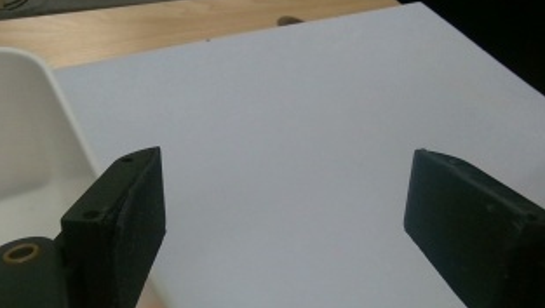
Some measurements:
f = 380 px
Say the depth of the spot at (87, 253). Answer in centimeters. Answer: roughly 6.5 centimeters
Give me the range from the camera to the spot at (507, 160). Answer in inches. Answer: roughly 16.4 inches
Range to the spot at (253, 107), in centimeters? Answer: roughly 34.6 centimeters
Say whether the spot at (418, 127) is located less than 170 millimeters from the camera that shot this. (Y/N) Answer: N
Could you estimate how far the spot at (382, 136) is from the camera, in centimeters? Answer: roughly 37.7 centimeters
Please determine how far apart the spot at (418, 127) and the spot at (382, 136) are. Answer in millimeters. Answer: roughly 55 millimeters
